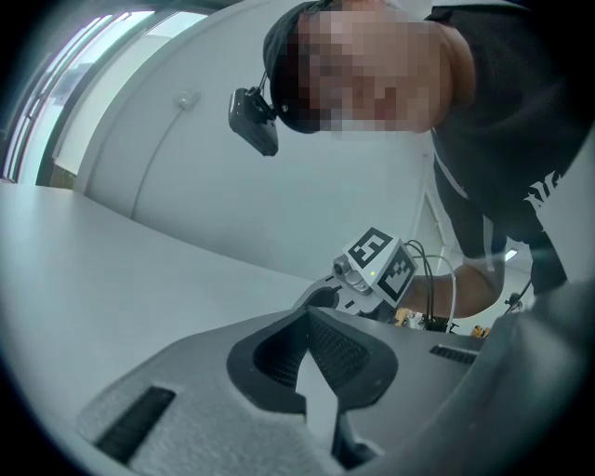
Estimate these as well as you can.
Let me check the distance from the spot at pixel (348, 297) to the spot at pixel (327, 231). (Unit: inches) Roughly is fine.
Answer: It comes to 24 inches.
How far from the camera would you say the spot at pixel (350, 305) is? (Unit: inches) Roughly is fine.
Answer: Close to 7 inches.
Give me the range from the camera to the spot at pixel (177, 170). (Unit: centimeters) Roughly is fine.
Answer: About 40 centimeters from the camera.
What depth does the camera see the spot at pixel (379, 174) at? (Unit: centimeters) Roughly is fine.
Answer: About 90 centimeters from the camera.
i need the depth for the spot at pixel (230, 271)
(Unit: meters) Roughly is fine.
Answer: The spot at pixel (230, 271) sits about 0.37 meters away.
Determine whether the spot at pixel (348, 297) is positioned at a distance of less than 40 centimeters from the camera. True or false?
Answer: true
